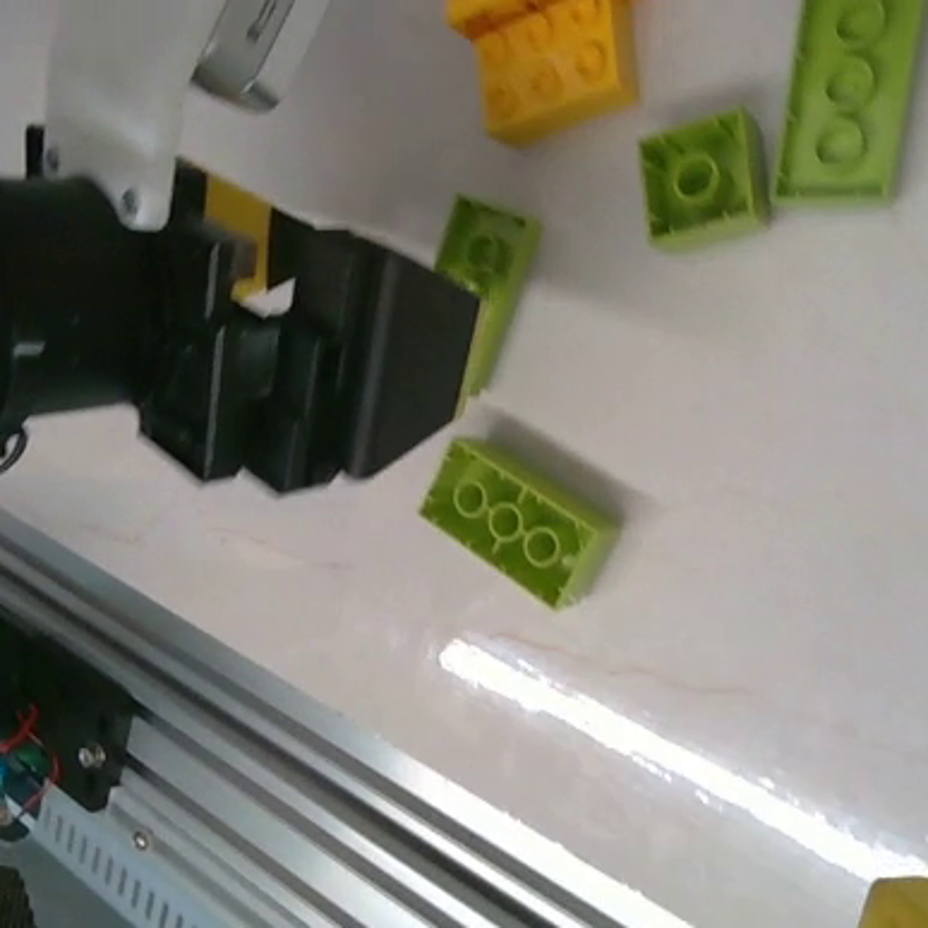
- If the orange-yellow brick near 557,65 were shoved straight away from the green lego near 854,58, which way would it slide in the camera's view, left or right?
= left
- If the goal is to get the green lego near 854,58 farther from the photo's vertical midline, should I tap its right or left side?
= left
